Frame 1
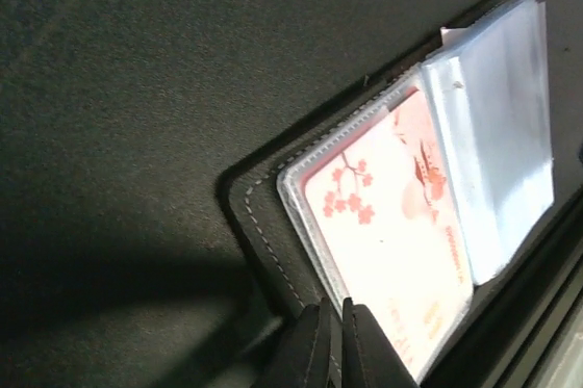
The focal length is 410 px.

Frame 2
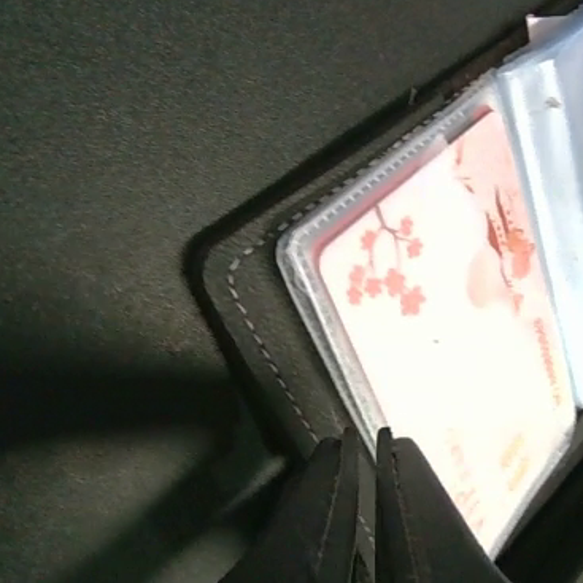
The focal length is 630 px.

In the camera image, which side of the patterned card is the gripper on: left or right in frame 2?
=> left
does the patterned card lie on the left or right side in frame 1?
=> right
